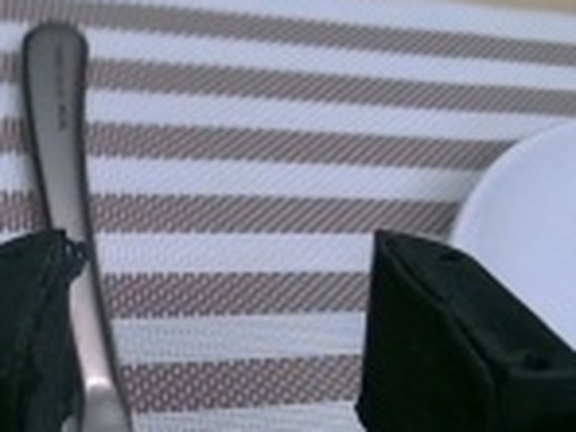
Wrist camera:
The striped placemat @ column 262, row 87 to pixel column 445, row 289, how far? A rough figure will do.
roughly 16cm

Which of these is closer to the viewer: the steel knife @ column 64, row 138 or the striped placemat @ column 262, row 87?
the steel knife

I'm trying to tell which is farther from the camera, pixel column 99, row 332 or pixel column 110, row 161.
pixel column 110, row 161

